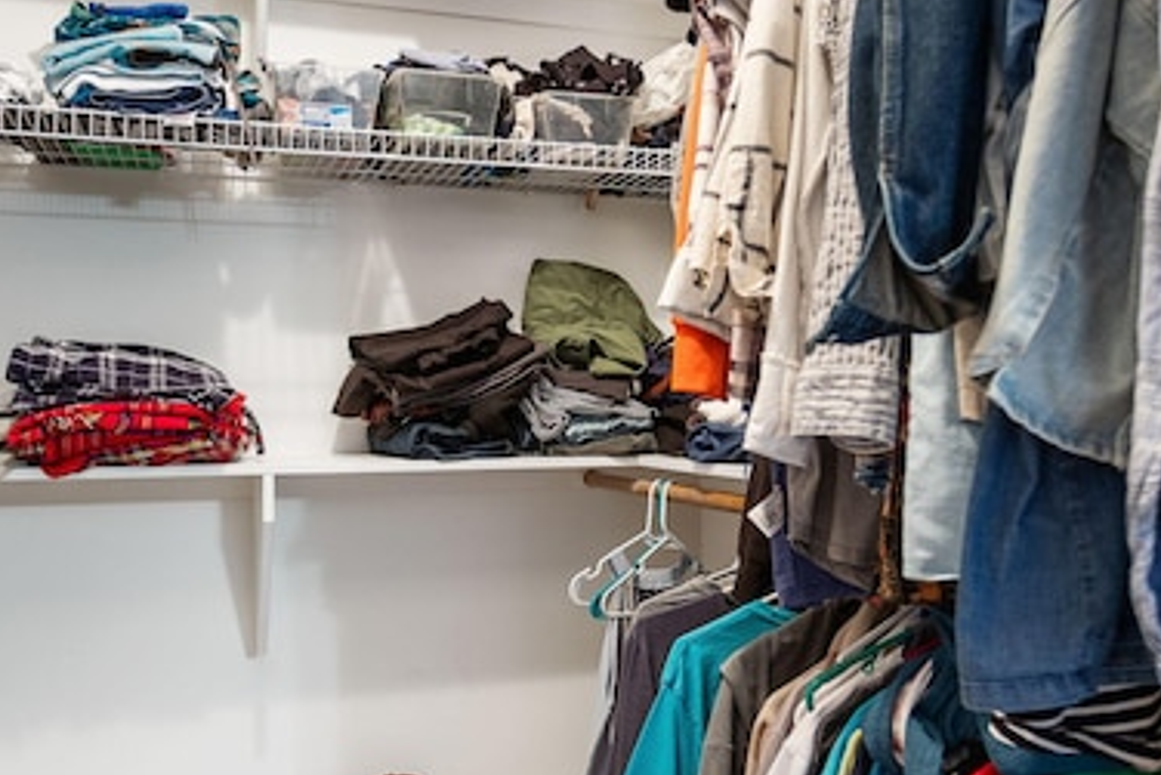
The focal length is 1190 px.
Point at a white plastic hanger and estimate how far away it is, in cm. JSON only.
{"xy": [634, 563], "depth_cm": 163.7}
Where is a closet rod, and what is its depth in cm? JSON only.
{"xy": [671, 492], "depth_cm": 147.3}
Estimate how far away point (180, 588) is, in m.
1.738
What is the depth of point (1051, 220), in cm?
66.9
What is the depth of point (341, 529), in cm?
179.0
